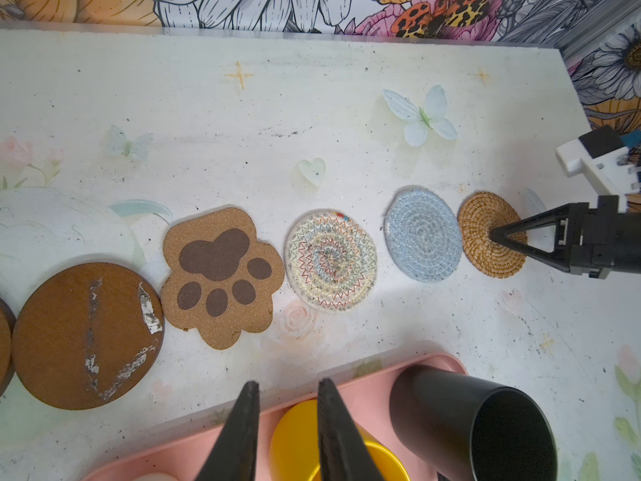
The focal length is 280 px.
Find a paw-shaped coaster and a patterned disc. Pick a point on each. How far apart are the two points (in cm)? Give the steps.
Paw-shaped coaster: pixel (223, 282), depth ≈ 26.9 cm
Patterned disc: pixel (331, 252), depth ≈ 30.3 cm
Difference across the image ≈ 11.1 cm
Depth difference = 30.3 − 26.9 = 3.4 cm
Straight-line distance = √(difference across the image² + depth difference²) = √(11.1² + 3.4²) = 11.6 cm
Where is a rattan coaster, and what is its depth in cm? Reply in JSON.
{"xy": [486, 211], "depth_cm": 37.0}
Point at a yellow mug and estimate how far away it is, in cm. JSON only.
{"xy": [295, 474], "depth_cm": 17.6}
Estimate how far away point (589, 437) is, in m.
0.339
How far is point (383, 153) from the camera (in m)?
0.356
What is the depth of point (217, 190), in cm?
29.5
